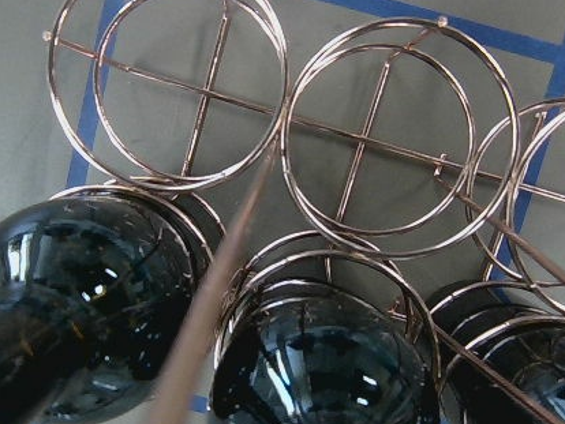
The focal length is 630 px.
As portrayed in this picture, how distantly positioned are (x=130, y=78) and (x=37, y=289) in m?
0.200

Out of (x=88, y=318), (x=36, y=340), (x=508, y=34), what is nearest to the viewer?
(x=36, y=340)

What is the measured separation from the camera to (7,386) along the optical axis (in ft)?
0.384

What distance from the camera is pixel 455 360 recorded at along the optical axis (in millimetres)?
250

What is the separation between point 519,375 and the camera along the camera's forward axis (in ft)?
0.709

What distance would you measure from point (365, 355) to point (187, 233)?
0.260 feet

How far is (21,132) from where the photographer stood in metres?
0.345

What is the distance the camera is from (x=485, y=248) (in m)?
0.338

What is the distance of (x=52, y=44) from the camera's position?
0.328m

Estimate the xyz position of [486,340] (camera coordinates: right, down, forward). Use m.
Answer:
(0.080, 0.051, 0.246)

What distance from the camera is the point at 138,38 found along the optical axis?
0.337 m

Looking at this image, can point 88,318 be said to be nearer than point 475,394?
Yes

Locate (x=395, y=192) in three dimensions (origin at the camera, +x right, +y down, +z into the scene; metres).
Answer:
(0.061, -0.010, 0.342)

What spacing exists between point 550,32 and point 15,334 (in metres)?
0.302

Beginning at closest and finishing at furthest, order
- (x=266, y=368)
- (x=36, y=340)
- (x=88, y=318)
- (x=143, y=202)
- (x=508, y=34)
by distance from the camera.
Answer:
(x=36, y=340)
(x=88, y=318)
(x=266, y=368)
(x=143, y=202)
(x=508, y=34)

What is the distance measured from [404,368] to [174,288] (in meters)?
0.075

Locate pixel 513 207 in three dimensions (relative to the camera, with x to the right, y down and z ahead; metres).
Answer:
(0.122, -0.002, 0.333)

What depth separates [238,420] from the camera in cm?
18.7

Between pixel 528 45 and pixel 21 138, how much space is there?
274 mm

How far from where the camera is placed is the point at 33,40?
33.9 cm

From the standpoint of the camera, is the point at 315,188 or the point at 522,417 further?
the point at 315,188

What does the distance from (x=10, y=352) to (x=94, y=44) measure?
24.6 centimetres

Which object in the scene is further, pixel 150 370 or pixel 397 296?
pixel 397 296
